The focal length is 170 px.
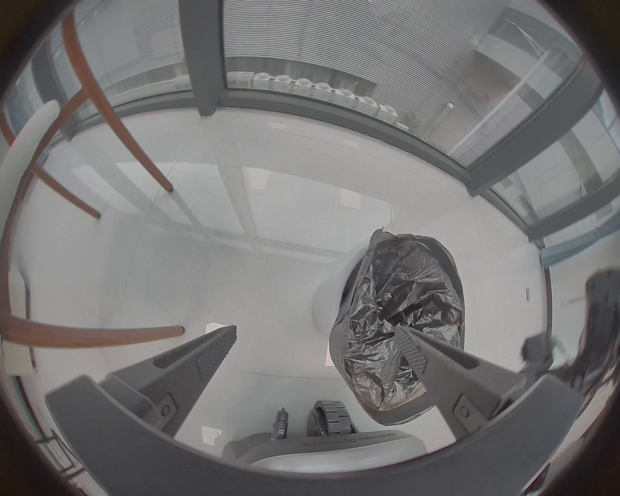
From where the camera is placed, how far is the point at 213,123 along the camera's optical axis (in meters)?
0.517

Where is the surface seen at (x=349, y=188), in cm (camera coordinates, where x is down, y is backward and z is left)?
(-20.1, -53.6, -13.0)

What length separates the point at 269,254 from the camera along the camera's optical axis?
424mm

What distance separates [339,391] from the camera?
351 mm

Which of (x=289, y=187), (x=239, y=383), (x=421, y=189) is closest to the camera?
(x=239, y=383)

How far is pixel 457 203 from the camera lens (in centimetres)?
66.2

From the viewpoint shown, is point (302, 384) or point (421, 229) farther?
point (421, 229)

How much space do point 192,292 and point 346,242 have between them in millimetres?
434

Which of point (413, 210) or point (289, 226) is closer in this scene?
point (289, 226)

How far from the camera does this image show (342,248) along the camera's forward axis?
18.46 inches

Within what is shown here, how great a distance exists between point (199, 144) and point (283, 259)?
0.526m

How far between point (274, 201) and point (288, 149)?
8.76 inches

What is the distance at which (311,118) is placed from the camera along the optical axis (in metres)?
0.608

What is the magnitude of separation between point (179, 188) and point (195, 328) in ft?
1.348

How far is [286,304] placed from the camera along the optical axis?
397 millimetres

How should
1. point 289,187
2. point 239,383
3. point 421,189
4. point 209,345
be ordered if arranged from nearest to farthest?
1. point 209,345
2. point 239,383
3. point 289,187
4. point 421,189

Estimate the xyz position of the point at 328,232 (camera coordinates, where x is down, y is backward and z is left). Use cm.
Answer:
(-4.5, -47.5, -5.1)

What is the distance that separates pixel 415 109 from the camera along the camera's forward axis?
0.541 metres

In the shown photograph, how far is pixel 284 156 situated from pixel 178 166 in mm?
371

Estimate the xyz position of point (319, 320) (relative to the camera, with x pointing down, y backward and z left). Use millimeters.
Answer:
(178, -399, -21)

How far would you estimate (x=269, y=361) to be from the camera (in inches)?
13.69

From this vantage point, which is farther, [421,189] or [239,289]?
[421,189]

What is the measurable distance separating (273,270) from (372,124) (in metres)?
0.732
